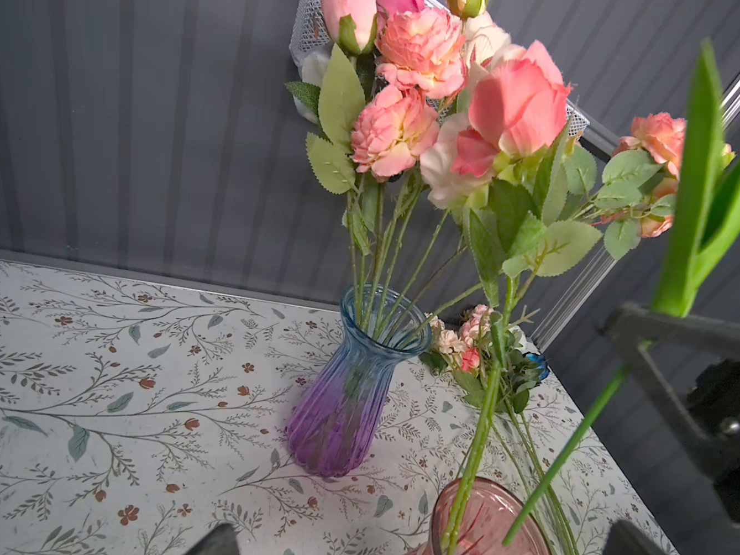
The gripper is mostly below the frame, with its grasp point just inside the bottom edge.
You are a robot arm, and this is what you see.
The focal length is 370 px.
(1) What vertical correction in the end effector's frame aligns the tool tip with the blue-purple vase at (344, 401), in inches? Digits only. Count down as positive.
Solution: 6.0
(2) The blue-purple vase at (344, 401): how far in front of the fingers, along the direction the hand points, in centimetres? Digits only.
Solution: 26.2
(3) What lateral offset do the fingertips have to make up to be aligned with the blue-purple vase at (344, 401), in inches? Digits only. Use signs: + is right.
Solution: -3.1
